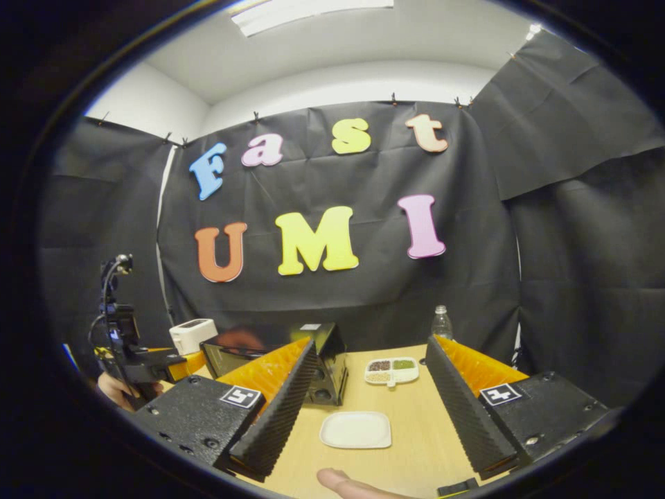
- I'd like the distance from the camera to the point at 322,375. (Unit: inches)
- It's roughly 15.9 in from the lens.
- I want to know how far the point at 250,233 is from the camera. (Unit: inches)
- The depth is 38.8 in.
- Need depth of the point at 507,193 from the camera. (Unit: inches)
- It's 30.1 in away.
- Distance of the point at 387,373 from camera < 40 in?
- yes
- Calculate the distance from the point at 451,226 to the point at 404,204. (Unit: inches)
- Close to 9.2 in.
